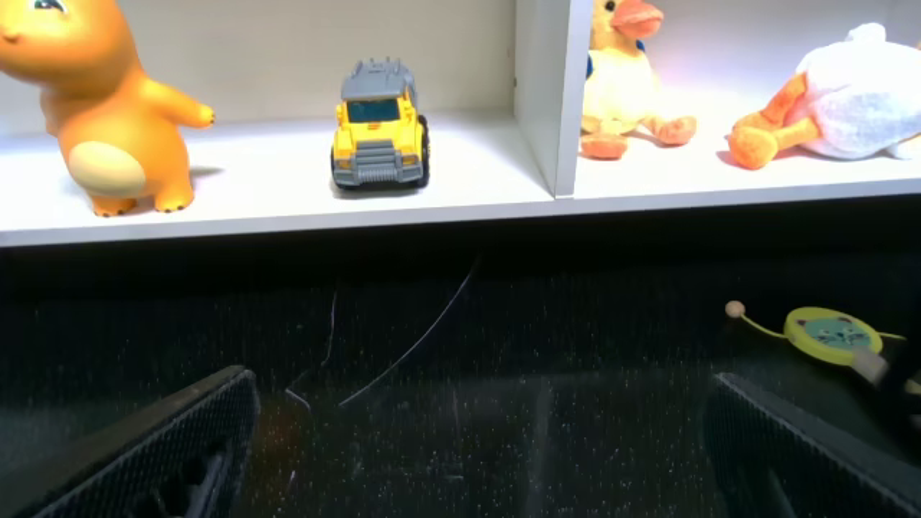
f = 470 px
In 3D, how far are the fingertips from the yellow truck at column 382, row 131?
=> Around 22.6 centimetres
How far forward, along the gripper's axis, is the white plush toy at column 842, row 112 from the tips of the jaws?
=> Around 25.5 centimetres
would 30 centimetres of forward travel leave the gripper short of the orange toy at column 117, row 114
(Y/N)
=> N
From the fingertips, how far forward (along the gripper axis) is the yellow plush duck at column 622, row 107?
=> Around 31.2 centimetres
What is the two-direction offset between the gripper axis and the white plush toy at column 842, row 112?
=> Right 23.7 centimetres, up 2.6 centimetres
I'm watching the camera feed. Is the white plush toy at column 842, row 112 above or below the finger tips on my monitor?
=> Above
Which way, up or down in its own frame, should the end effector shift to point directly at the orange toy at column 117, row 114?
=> Up
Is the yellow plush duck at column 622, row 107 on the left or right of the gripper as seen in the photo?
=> Right
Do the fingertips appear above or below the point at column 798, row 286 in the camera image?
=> Below
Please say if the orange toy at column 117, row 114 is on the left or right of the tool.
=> Left
